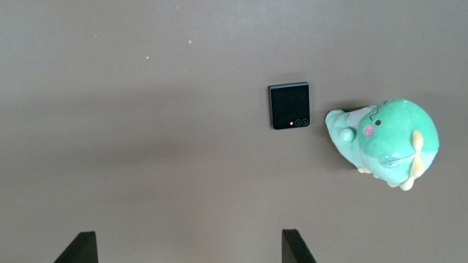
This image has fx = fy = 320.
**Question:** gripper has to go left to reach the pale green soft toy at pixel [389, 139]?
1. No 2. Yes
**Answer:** 1

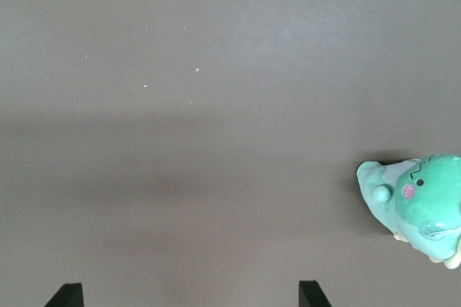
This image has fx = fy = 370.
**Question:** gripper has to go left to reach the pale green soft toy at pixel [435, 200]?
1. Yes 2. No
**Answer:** 2

